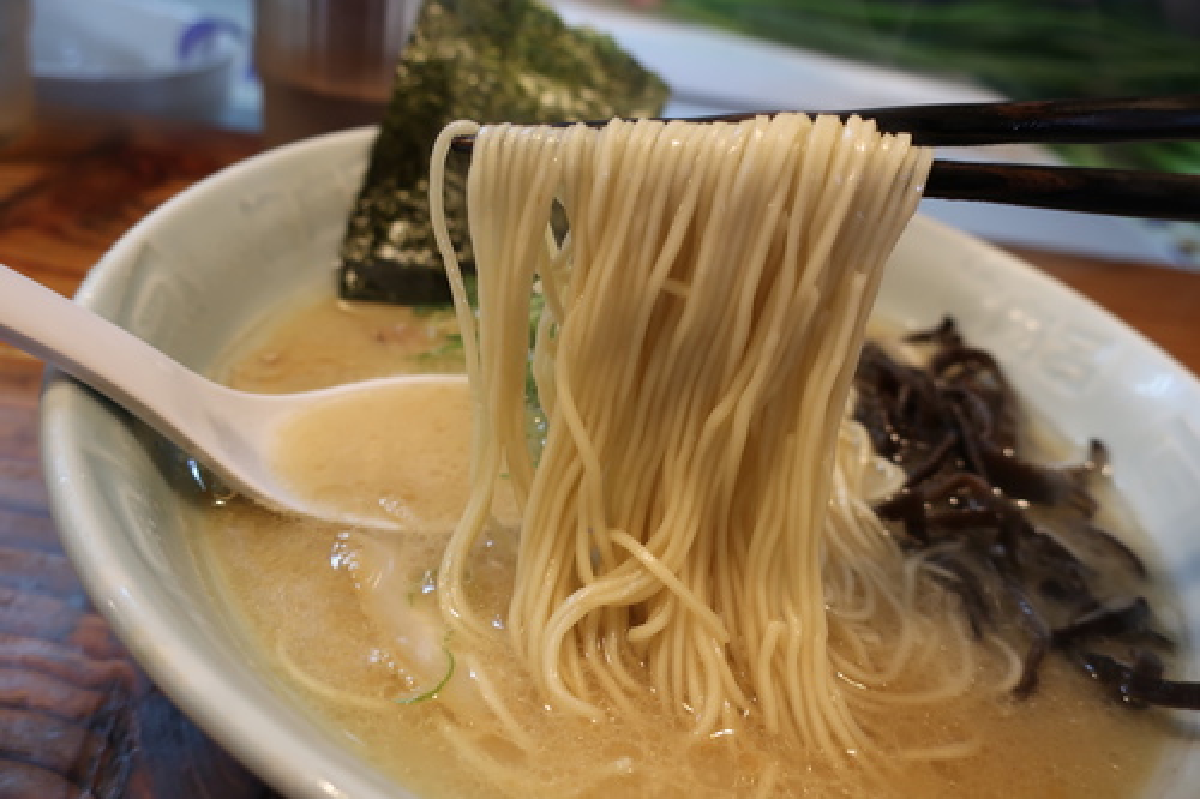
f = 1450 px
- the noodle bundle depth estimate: 26.1 centimetres.
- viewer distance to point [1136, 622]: 31.2 centimetres.
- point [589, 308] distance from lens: 25.3 centimetres.
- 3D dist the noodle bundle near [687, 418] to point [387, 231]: 14.8 centimetres.
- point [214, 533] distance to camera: 27.9 centimetres.
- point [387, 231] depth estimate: 38.2 centimetres.
